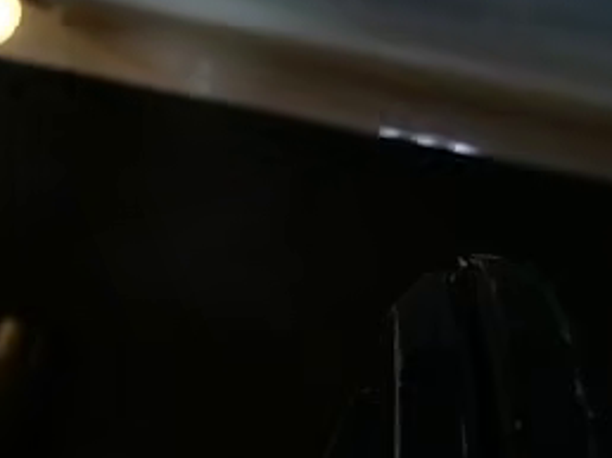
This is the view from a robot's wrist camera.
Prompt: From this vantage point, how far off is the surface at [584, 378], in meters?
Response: Approximately 0.082 meters.

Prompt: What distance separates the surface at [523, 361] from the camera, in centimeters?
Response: 8.3 centimeters, roughly.

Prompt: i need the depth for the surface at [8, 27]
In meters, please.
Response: About 0.825 meters.

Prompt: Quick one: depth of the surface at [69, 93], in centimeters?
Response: Maybe 82.9 centimeters.

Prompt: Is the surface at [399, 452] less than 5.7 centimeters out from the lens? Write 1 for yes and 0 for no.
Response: 0

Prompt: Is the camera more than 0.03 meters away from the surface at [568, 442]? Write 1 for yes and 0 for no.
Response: 1

